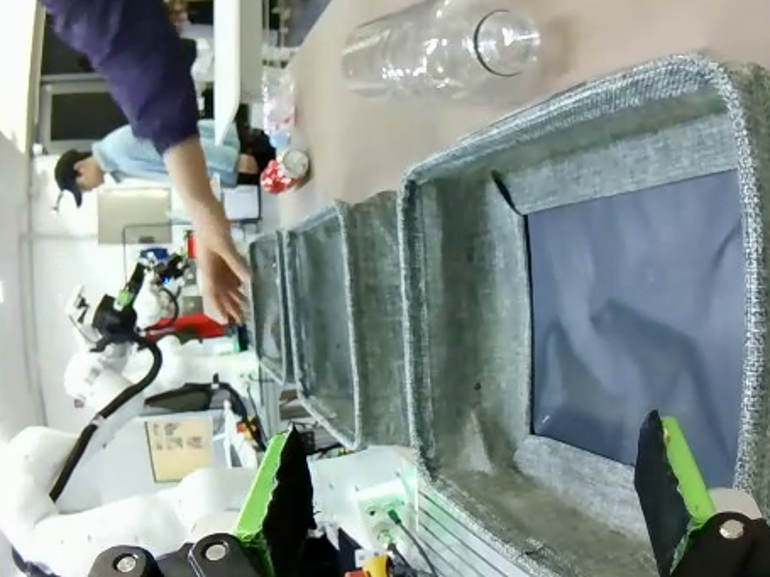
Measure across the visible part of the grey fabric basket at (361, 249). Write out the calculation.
Actual size ≈ 22.1 cm
Opposite edges: (338, 203), (354, 448)
Apparent size = sqrt((354 - 338)^2 + (448 - 203)^2) = 246 px
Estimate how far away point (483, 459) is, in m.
0.416
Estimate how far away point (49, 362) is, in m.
5.307
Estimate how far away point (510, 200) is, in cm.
41.4
